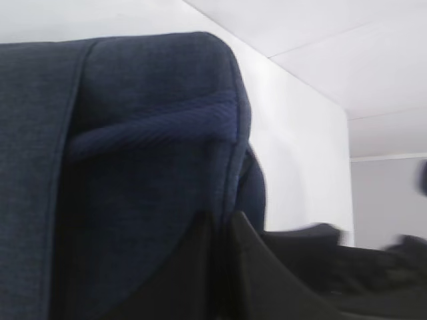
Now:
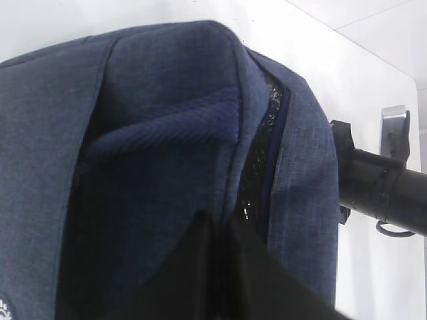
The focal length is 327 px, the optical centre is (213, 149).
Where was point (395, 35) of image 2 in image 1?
[324, 67]
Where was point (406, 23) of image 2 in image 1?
[333, 55]
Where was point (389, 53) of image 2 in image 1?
[320, 83]
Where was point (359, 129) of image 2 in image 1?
[291, 153]
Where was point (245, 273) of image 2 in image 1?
on the gripper
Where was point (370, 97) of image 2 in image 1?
[302, 123]
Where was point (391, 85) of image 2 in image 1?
[322, 114]
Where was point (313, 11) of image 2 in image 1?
[248, 37]
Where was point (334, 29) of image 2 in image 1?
[268, 57]
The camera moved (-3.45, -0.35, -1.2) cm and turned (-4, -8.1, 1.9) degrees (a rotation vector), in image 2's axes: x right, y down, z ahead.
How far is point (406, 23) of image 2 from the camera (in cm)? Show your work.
Match in image 1: (333, 55)
Lens distortion: small
With the camera's turn undone = (333, 55) rotated by (4, 8.1, -1.9) degrees = (389, 17)
Shift in x = 389 - 406 = -17 px
Pixels from centre = 389 - 213 = 176 px
Depth = (focal length * move right - pixels from centre * move ahead) / shift = (327 * (-3.45) - 176 * (-1.2)) / (-17) = (-1128.15 - (-211.2)) / (-17) = -916.95 / (-17) = 53.9 cm
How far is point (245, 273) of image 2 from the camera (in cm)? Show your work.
Match in image 1: it moves with the camera, so can't triangulate
Depth by eye: about 7.8 cm
